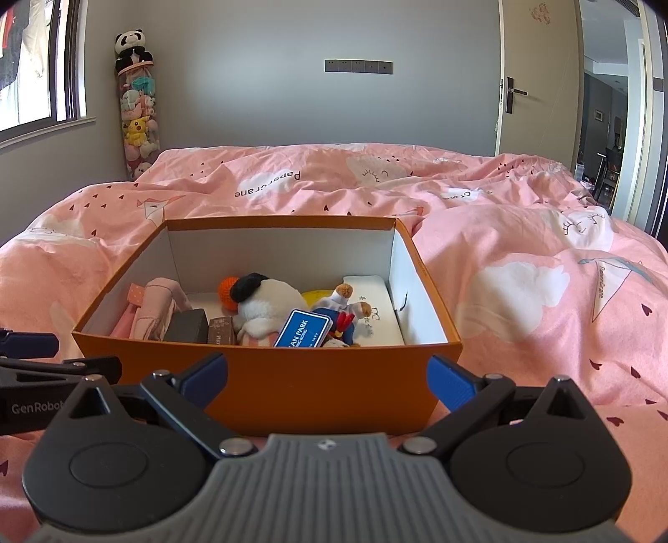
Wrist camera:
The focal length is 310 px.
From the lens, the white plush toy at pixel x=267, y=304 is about 28 centimeters away.
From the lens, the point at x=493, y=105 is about 166 centimeters away.
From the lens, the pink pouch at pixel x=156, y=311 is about 25 centimeters away.
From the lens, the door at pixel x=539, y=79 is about 144 centimeters away.
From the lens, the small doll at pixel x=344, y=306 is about 31 centimeters away.
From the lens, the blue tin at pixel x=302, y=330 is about 26 centimeters away.
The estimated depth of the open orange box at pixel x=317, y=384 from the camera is 21 centimeters.
